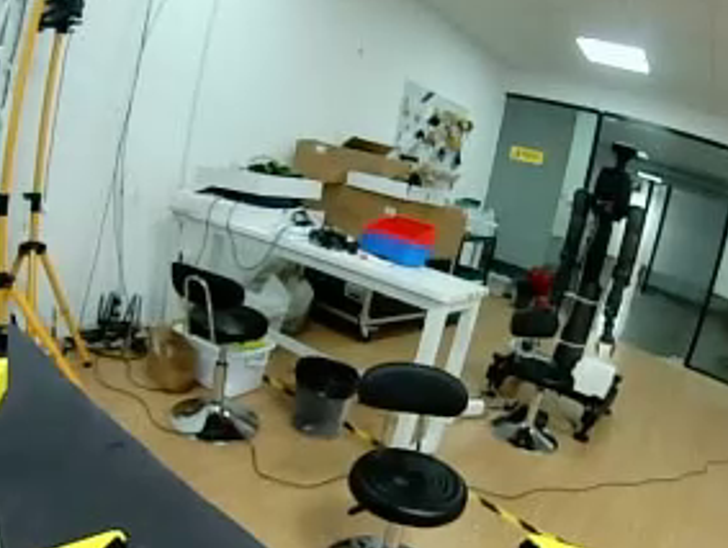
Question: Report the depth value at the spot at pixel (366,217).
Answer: 324.4cm.

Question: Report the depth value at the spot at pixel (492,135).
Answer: 576.1cm.

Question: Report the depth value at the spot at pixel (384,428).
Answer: 232.6cm.

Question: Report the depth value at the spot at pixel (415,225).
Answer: 225.2cm.

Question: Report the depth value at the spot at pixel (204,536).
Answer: 43.5cm.

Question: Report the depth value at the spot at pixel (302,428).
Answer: 216.5cm.

